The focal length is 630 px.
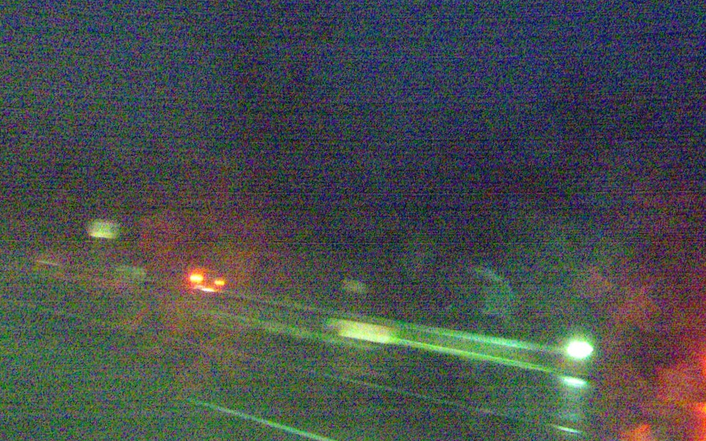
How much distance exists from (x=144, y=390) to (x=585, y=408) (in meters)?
6.88

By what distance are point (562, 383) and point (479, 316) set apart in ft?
89.9

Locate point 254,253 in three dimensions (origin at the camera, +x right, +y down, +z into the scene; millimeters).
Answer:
(-8439, 2860, 55921)

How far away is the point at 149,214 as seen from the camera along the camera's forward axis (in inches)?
1144

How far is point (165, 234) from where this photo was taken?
29221mm

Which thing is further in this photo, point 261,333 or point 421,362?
point 261,333

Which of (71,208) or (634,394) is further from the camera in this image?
(71,208)

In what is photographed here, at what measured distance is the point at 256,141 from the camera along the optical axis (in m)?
54.2

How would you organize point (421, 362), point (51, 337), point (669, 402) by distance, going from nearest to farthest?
point (51, 337), point (669, 402), point (421, 362)

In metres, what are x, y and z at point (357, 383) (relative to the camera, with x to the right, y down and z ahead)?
(0.07, 2.66, 10.55)

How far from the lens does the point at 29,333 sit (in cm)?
1204

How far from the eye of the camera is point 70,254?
2783 centimetres

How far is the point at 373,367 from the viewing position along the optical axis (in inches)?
604

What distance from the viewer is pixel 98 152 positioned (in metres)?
28.2

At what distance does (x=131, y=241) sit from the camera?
28.8 m

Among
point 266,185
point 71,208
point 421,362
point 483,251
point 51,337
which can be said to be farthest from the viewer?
point 266,185

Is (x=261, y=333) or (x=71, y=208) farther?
(x=71, y=208)

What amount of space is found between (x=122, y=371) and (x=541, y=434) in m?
5.83

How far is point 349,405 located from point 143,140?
2288cm

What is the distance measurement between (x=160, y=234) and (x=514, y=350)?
1679 centimetres

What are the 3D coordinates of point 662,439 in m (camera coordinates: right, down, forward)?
(4.16, 2.82, 7.89)

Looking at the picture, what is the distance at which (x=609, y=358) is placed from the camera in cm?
1915

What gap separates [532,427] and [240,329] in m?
10.7
